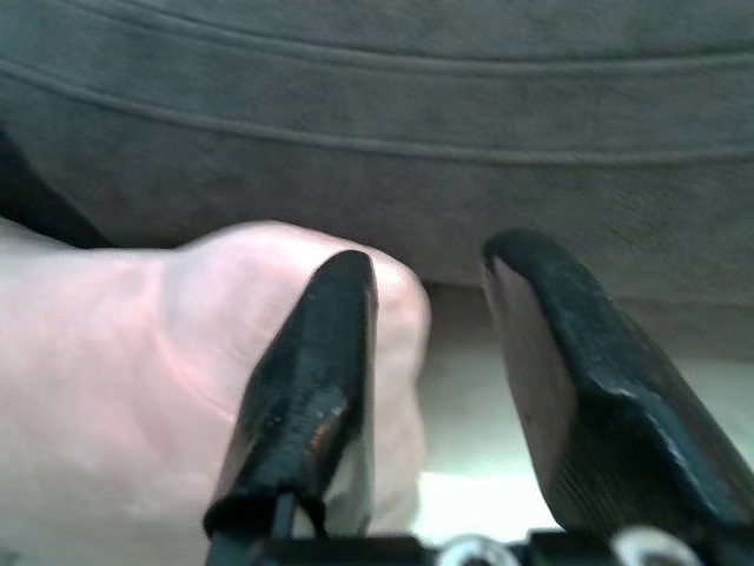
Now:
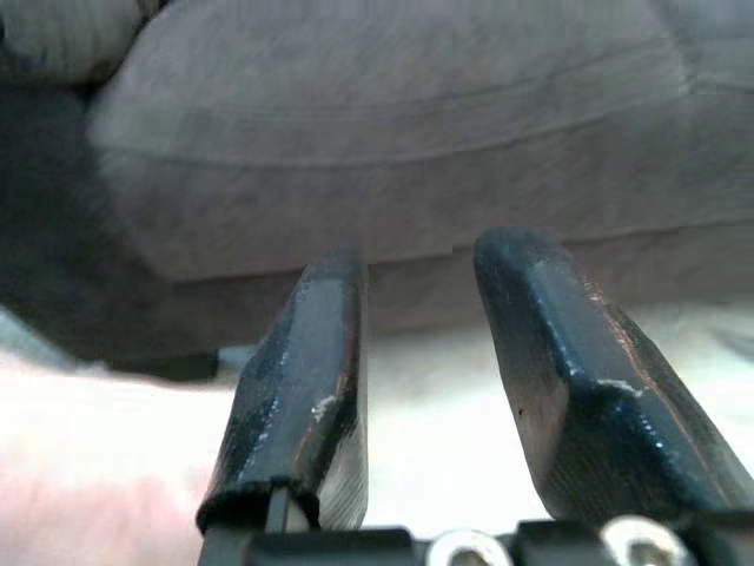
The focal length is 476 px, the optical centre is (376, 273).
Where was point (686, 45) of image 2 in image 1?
out of view
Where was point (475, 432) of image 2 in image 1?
[519, 474]
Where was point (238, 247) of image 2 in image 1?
hidden
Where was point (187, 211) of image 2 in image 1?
[134, 186]
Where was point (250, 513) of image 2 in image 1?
on the gripper
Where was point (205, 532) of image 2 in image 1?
on the gripper
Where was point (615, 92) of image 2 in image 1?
out of view
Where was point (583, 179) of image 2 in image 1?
out of view
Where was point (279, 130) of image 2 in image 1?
[284, 72]
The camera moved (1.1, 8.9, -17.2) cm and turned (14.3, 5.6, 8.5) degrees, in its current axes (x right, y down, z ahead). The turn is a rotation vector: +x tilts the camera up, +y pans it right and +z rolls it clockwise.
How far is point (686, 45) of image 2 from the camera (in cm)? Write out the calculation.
Match in image 1: out of view, so can't triangulate
Depth ≈ 38.9 cm
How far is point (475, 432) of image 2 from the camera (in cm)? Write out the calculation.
Match in image 1: (519, 474)
Lens distortion: small
Corrected for the turn = (519, 474) rotated by (-14.3, -5.6, -8.5) degrees = (527, 600)
Parallax in y = 600 - 432 = 168 px
Pixels from centre = 600 - 273 = 327 px
Depth = (focal length * move down - pixels from centre * move ahead) / parallax = (476 * 8.9 - 327 * (-17.2)) / 168 = (4236.4 - (-5624.4)) / 168 = 9860.8 / 168 = 58.7 cm
